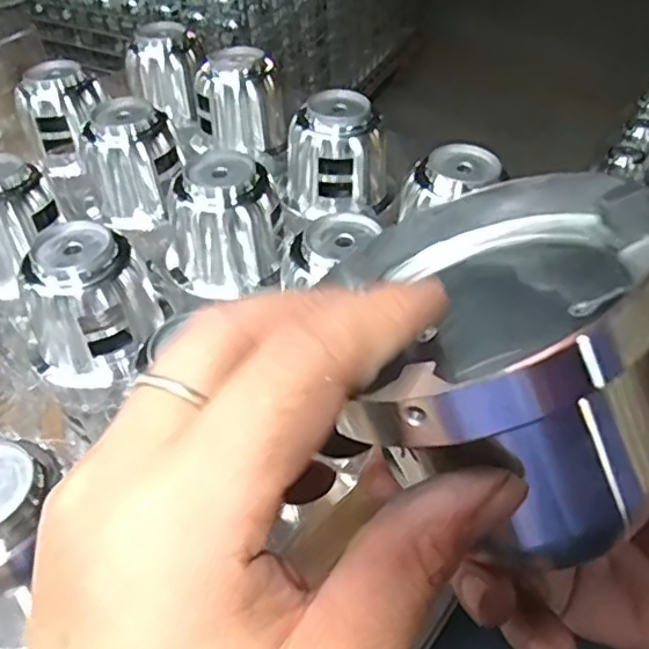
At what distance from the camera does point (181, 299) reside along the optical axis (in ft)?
1.49

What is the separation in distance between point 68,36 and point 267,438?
2069 millimetres

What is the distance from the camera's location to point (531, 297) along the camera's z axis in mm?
199

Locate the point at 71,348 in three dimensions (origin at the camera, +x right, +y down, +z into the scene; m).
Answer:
(-0.146, 0.014, 0.392)

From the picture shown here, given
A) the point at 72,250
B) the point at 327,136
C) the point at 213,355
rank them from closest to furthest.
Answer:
the point at 213,355 < the point at 72,250 < the point at 327,136

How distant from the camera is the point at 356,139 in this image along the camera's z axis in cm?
48.2

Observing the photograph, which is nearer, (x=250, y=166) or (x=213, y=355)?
(x=213, y=355)

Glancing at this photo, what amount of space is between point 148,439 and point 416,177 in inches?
13.40

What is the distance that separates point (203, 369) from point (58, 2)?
215.9 cm

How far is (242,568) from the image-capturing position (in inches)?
4.38

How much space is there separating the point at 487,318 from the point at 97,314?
25.2 cm

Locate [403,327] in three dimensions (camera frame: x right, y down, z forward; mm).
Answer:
(16, 1, 135)

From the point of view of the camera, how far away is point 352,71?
2.78 meters

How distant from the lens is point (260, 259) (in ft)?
1.49

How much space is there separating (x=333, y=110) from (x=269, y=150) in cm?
10.2

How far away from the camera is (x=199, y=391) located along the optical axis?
0.433 ft

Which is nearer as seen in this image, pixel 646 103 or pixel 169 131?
pixel 169 131

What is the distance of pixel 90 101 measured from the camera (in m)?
0.56

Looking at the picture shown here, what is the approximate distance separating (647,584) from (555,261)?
103 millimetres

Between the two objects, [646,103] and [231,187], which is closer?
[231,187]

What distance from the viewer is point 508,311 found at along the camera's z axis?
0.20 metres

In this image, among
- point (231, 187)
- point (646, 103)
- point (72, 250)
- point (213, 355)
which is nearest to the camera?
point (213, 355)

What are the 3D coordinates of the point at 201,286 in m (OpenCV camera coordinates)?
(-0.083, -0.025, 0.454)
